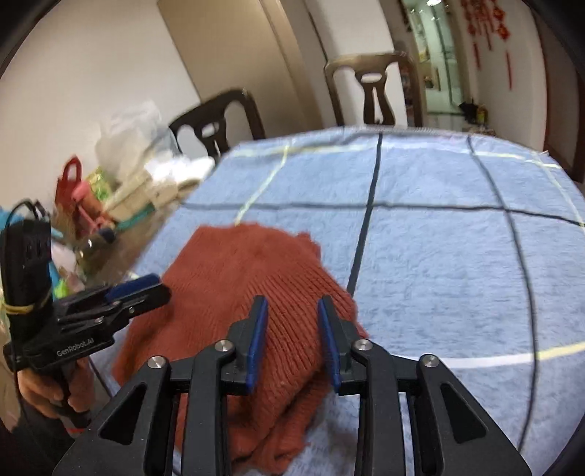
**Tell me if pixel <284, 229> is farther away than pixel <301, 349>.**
Yep

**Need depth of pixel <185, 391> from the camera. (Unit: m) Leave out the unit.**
0.065

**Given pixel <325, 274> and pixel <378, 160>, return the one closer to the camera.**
pixel <325, 274>

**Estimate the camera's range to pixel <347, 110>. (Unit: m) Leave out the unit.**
1.118

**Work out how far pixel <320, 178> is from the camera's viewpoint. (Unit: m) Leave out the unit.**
0.303

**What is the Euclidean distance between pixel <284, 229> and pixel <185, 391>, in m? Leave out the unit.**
0.203

